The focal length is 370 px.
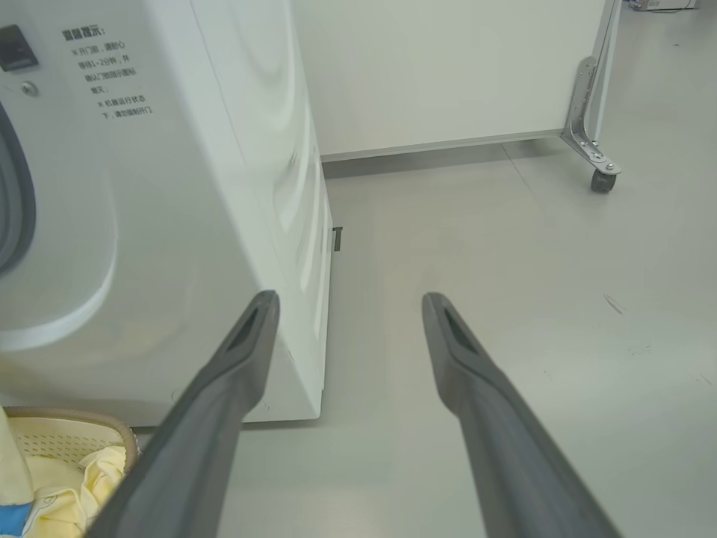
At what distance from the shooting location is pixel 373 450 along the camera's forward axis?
474 millimetres

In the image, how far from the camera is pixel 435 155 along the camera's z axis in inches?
41.46

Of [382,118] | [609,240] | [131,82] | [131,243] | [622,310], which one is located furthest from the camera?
[382,118]

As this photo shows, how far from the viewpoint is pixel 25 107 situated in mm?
205

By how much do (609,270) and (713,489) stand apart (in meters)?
0.362

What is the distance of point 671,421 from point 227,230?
1.888 ft

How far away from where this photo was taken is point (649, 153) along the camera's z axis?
0.948m

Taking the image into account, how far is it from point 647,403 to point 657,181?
0.603m

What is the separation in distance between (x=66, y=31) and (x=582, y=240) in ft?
2.683

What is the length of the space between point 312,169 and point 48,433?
495 mm

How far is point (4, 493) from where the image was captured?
1.100 ft

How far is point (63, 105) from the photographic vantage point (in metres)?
0.205

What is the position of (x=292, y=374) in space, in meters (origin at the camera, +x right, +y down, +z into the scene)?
(-0.074, 0.117, 0.400)

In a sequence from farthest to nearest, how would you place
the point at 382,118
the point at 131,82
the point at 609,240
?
1. the point at 382,118
2. the point at 609,240
3. the point at 131,82

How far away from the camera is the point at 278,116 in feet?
1.282

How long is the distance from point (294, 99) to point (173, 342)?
0.333m

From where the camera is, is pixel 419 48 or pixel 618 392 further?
pixel 419 48

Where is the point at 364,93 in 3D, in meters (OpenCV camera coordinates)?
(0.013, -0.401, 0.836)

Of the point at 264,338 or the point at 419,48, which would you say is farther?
the point at 419,48

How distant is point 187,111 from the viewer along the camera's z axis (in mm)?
199

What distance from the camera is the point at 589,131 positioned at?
37.25 inches

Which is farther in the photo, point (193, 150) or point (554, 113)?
point (554, 113)

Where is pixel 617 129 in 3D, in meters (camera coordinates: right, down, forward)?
(0.728, -0.393, 1.057)
